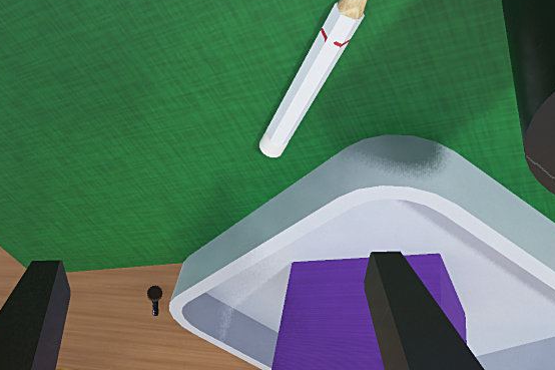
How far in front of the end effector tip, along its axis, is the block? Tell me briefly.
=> About 7.5 centimeters along the axis.
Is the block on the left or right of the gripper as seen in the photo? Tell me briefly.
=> Right.
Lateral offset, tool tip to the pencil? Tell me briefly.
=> Estimate: 3.5 centimeters to the right.
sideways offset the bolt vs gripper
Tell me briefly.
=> For the bolt: 3.7 centimeters to the left.
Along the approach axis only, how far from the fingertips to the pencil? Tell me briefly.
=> 8.8 centimeters more.
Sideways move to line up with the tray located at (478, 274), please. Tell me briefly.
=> Should be 12.1 centimeters to the right.
